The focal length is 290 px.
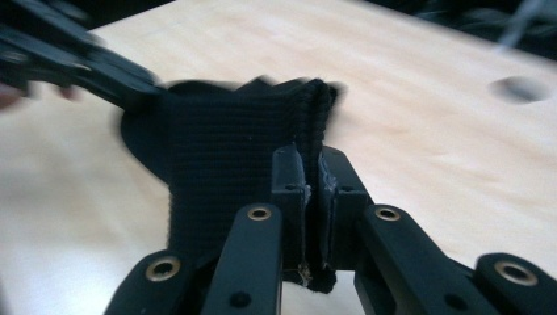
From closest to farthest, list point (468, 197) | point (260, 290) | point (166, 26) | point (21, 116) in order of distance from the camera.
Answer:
point (260, 290) → point (468, 197) → point (21, 116) → point (166, 26)

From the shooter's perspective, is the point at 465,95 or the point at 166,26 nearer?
the point at 465,95

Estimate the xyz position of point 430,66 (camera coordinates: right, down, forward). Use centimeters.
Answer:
(20.5, -12.3, 38.3)

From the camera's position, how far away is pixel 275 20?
478 millimetres

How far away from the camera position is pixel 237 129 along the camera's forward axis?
12.6cm

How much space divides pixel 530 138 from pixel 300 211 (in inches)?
13.28

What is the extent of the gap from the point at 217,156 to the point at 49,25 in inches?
5.73

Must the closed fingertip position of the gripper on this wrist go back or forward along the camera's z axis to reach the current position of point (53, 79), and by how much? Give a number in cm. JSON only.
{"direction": "forward", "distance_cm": 5.1}

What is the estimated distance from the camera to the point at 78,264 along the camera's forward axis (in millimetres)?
220

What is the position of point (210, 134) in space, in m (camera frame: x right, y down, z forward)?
(-0.030, -0.010, 0.127)

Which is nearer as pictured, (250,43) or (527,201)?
(527,201)

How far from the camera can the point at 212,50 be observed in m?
0.420

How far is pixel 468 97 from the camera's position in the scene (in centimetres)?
33.9

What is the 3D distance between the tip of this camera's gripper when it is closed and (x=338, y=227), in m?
0.038

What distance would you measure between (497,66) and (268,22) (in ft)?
1.109

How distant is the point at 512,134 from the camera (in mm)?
298

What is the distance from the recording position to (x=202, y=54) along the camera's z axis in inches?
16.28

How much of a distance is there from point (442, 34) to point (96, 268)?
52.7 centimetres

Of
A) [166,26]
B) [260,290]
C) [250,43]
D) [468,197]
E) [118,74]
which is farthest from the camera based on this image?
[166,26]

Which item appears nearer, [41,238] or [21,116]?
[41,238]

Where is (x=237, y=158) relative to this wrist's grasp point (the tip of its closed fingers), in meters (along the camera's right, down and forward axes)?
(-0.026, -0.006, 0.011)

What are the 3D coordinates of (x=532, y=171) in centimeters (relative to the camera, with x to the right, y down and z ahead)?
(24.0, 1.3, 26.8)

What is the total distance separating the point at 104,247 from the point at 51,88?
0.864 ft

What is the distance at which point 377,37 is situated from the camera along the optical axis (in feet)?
1.427

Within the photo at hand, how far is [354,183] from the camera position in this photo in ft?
0.259

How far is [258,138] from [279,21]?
0.414 metres

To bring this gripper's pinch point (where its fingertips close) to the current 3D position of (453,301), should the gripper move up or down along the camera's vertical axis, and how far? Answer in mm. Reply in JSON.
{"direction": "down", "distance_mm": 18}
